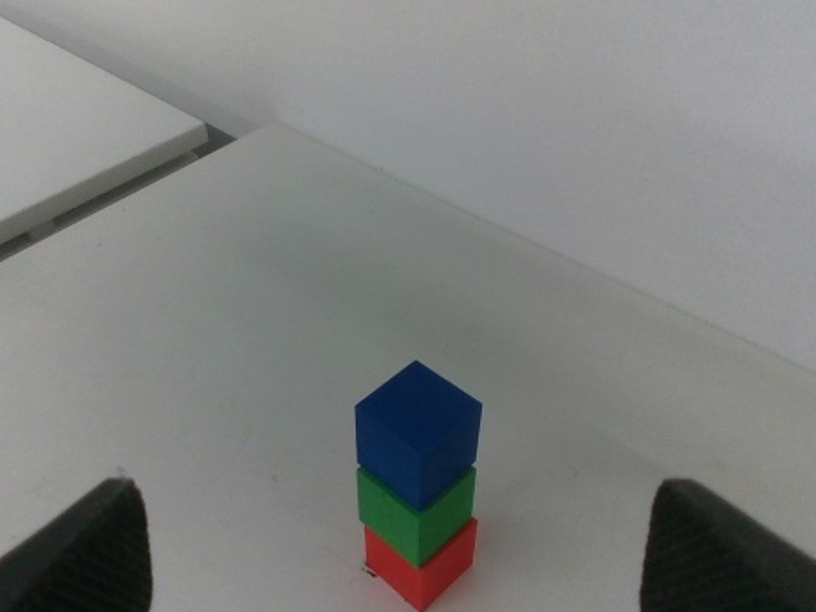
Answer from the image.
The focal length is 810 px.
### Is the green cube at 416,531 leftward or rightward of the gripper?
Right

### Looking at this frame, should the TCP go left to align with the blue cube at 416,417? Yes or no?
No

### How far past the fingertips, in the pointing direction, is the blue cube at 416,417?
~280mm

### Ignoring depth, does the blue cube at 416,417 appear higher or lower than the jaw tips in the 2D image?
Higher

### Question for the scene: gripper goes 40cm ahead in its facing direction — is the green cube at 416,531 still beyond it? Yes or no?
No

